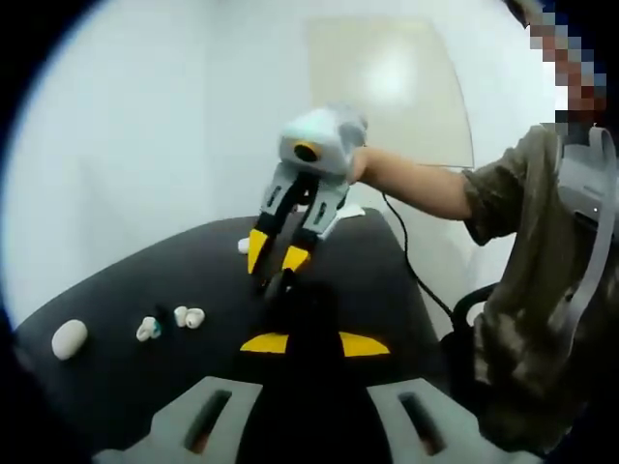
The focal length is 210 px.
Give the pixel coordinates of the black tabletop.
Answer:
(117, 290)

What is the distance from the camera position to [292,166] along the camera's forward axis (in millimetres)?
214

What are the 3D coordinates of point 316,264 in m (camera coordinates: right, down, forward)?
(0.002, 0.035, 0.259)

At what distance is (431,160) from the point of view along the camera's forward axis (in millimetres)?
607

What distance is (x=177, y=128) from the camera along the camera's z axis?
56.9cm

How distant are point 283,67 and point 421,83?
1.717 ft

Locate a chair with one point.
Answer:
[475, 304]

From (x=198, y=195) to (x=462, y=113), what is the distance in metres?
1.097

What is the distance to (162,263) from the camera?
0.317 meters

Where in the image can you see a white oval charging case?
(70, 338)

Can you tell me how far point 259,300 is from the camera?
18.6 centimetres

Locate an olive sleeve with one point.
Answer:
[497,196]

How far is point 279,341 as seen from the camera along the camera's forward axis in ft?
0.308

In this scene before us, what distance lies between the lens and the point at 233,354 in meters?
0.116

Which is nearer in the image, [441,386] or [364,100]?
[441,386]

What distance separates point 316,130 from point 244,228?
1.458 ft

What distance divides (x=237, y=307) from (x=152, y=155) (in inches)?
26.28

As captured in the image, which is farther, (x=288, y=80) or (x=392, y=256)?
(x=288, y=80)

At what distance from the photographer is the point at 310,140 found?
0.162 metres

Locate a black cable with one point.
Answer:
(419,279)

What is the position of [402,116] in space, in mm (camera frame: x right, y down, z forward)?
(305, -421, 578)

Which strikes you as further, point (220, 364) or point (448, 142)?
point (448, 142)
